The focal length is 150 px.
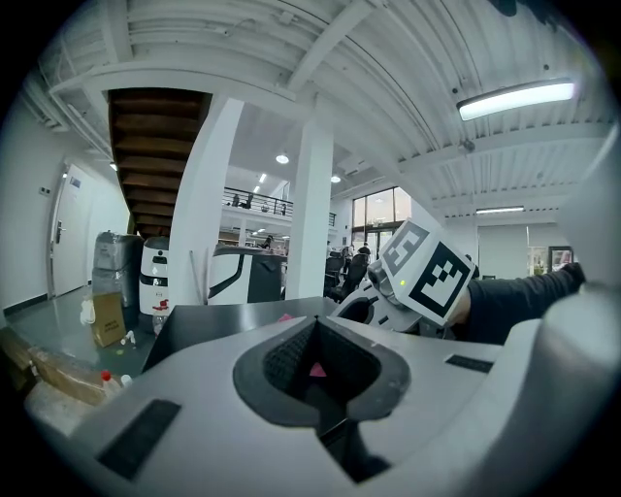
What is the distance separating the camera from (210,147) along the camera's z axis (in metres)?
0.975

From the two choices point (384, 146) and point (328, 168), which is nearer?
point (328, 168)

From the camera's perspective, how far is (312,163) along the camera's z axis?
1.110 m

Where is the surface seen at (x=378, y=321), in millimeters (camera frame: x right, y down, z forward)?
(73, 87, 146)

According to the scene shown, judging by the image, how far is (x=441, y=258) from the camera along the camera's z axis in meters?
0.105

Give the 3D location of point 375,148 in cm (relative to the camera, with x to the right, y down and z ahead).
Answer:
(84.6, -131.5, 168.8)

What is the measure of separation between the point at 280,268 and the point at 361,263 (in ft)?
4.692

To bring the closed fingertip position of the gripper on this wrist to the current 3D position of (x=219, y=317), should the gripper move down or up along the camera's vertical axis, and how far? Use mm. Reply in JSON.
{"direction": "down", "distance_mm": 111}

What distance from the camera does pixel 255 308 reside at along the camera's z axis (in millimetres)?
359

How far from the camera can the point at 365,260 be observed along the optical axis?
2355 mm

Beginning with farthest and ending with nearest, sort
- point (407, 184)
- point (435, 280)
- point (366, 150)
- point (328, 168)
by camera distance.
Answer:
point (407, 184) → point (366, 150) → point (328, 168) → point (435, 280)

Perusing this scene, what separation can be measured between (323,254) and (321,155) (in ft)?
2.798

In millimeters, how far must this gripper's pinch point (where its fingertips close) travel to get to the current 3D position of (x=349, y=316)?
119

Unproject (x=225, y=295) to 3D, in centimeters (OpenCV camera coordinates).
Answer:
(-80.5, 46.5, 118.8)

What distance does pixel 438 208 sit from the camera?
3140mm

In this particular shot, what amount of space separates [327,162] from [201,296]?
1.632 meters

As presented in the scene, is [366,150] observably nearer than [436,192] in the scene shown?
Yes

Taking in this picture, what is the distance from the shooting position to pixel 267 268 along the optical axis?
1.376 m

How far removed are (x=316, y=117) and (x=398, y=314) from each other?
1.631 m

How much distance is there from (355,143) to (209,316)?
6.762ft

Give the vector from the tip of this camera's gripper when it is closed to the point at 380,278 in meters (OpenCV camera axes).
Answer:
(0.071, -0.014, 0.052)

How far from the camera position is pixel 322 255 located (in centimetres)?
115.0

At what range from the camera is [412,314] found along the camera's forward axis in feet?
0.387

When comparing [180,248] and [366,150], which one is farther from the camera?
[366,150]

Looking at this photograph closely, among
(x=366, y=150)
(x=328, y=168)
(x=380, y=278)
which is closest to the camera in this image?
(x=380, y=278)

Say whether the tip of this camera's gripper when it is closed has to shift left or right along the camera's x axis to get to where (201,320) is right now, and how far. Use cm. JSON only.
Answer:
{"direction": "left", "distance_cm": 24.5}

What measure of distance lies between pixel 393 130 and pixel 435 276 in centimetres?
222.7
